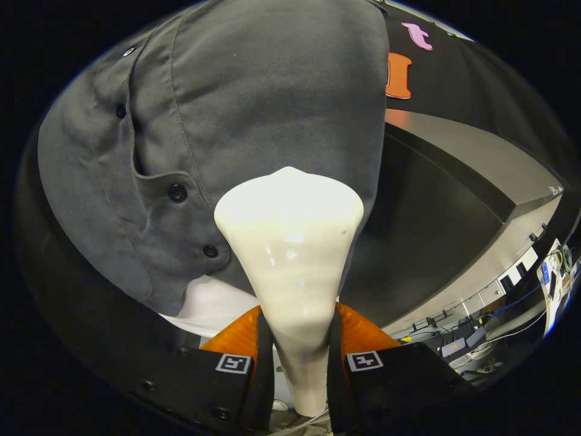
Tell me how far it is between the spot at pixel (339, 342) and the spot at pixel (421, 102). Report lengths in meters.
It's about 1.24 metres.
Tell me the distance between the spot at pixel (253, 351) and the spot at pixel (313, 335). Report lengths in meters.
It comes to 0.04 metres.
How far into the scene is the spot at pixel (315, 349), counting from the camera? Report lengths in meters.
Looks like 0.10 metres.
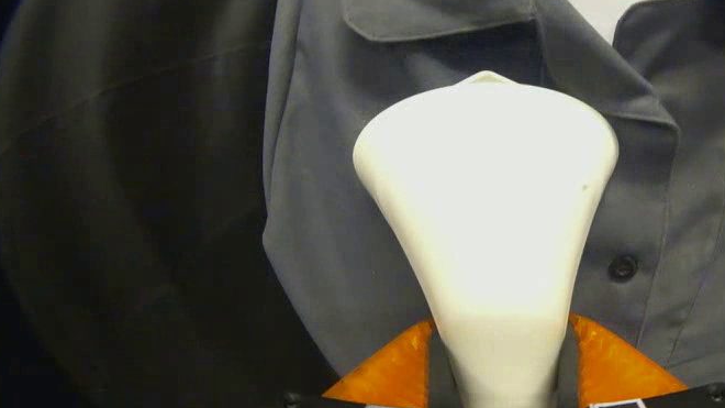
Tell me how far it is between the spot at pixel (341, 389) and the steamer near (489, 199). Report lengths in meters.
It's about 0.09 metres.
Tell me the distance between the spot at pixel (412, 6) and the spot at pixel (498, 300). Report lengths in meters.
It comes to 0.17 metres.
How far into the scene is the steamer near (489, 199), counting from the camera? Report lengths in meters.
Looks like 0.11 metres.
